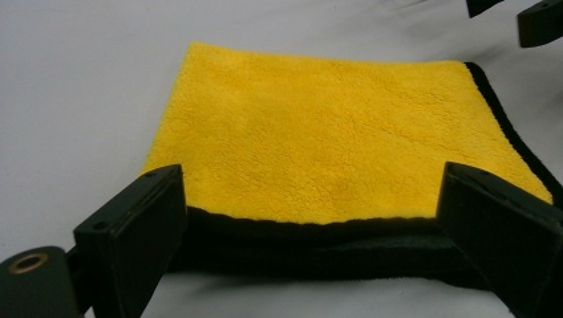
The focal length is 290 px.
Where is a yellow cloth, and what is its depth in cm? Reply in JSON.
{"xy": [311, 141], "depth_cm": 16.7}
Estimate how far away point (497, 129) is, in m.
0.182
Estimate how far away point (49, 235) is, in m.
0.133
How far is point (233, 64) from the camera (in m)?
0.205
